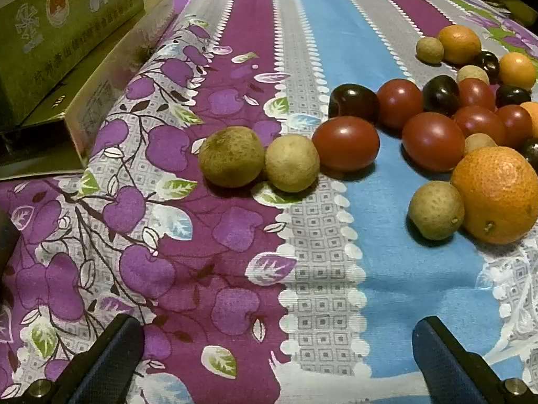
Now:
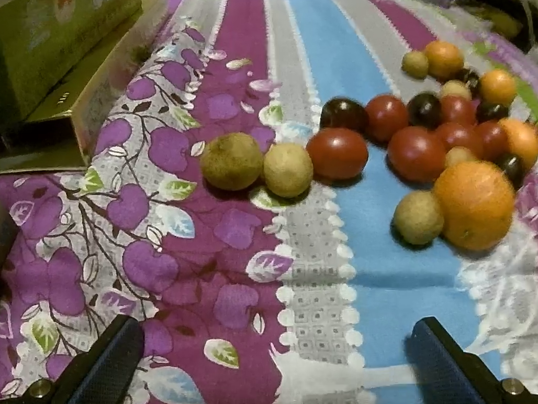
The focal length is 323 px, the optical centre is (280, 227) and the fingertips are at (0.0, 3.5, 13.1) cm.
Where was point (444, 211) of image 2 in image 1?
[464, 202]
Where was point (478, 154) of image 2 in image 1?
[499, 139]
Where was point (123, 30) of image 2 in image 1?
[124, 31]
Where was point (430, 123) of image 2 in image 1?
[447, 109]
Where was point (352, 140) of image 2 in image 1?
[361, 128]
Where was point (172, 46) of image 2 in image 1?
[174, 44]
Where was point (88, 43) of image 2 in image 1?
[87, 46]
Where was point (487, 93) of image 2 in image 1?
[506, 76]
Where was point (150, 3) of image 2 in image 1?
[153, 5]
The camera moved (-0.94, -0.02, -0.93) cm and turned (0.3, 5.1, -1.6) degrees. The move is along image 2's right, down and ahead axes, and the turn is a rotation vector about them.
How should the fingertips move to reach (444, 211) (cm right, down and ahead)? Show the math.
Same point in image 1: (464, 202)
Lens distortion: too large to triangulate
Estimated depth ≈ 12.9 cm
Right of the camera ≈ 7.2 cm
Down from the camera ≈ -0.7 cm
From the fingertips = (right, down, depth) - fingertips = (7.2, -0.7, 12.9) - (0.0, 3.5, 13.1) = (7.2, -4.2, -0.2) cm
Is that point where the fingertips would close? no
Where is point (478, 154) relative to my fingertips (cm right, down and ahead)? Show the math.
Same point in image 1: (499, 139)
Lens distortion: too large to triangulate
Estimated depth ≈ 16.6 cm
Right of the camera ≈ 12.1 cm
Down from the camera ≈ -4.5 cm
From the fingertips = (right, down, depth) - fingertips = (12.1, -4.5, 16.6) - (0.0, 3.5, 13.1) = (12.1, -8.0, 3.5) cm
Is that point where the fingertips would close? no
